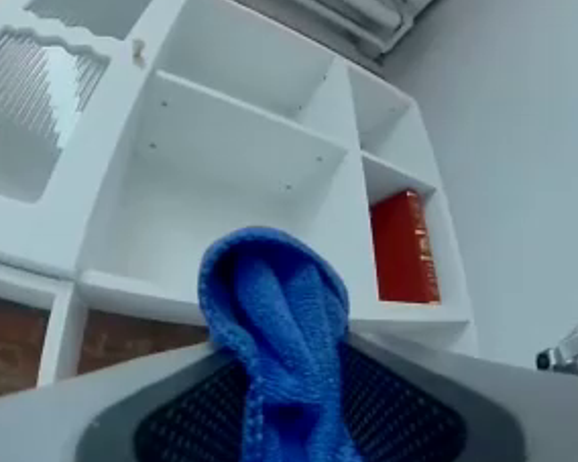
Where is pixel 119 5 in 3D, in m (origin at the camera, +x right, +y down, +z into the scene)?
(-0.305, -0.396, 0.416)

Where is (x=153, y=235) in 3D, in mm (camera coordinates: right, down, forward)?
(-268, 12, 582)

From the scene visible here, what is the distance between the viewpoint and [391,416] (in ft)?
0.245

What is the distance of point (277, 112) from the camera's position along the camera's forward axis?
87.5 cm

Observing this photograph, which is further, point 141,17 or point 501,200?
point 501,200

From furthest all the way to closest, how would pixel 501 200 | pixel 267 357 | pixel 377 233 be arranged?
pixel 501 200 > pixel 377 233 > pixel 267 357

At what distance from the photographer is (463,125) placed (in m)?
1.044

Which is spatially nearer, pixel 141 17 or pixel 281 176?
pixel 141 17

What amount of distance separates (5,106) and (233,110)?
337mm

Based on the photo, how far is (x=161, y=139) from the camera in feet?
1.804

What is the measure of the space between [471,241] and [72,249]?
1084 mm

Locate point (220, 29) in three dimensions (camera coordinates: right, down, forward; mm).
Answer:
(-163, -478, 628)

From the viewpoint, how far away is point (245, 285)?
9.8cm

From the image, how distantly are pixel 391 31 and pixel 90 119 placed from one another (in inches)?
54.30

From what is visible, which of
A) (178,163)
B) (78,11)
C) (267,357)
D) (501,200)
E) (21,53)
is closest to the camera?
(267,357)

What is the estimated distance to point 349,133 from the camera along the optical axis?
0.617 meters

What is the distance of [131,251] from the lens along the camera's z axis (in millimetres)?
550

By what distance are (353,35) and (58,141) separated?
1464 millimetres

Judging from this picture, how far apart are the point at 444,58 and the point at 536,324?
111.3 centimetres

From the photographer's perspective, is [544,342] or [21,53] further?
[544,342]

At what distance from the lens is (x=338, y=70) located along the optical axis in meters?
0.709

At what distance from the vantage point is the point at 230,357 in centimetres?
8.8

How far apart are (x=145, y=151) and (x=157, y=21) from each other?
0.259 metres
